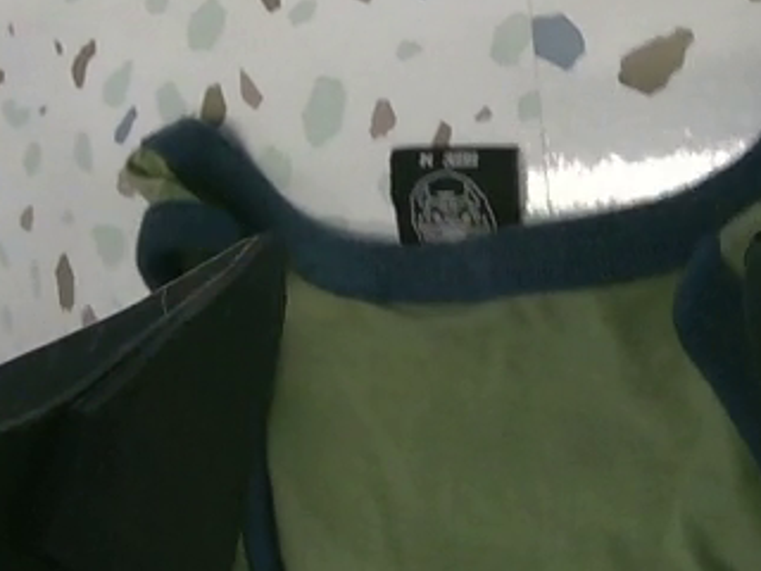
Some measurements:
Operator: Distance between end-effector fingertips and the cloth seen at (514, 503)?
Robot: 104 mm
